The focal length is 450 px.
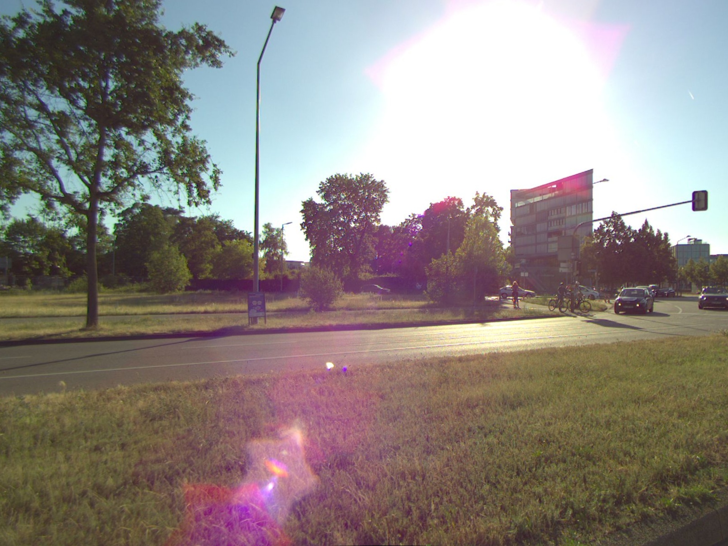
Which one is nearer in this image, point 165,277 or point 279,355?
point 279,355

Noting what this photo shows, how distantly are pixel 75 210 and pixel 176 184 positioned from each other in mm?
3390

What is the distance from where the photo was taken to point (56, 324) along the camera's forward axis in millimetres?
15288

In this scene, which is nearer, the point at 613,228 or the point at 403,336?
the point at 403,336

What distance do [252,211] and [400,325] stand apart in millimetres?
6830

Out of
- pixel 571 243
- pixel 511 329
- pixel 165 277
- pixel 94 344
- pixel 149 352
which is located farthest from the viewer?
pixel 165 277

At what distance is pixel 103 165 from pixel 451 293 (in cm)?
2045

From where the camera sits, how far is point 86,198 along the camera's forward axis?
14.4m

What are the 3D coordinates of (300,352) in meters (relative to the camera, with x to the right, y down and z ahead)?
(-1.31, 1.60, 9.47)

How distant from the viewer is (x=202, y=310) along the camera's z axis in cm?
2122

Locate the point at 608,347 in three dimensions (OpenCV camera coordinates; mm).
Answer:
(4650, 1359, 8273)

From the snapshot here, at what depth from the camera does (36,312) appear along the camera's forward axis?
19342 mm

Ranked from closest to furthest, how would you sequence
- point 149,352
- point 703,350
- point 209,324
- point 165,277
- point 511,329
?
1. point 703,350
2. point 149,352
3. point 511,329
4. point 209,324
5. point 165,277

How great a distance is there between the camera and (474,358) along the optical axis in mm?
6909

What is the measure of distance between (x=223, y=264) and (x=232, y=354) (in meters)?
68.5

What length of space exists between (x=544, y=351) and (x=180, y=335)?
10487 millimetres

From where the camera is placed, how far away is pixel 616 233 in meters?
70.6

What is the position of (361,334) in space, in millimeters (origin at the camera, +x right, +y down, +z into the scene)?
(-78, 1793, 13622)

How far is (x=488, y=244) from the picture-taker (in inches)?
1462

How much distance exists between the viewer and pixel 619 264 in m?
68.1

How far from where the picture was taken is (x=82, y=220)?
46.9 feet

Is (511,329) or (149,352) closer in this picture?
(149,352)

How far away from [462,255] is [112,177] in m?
28.9
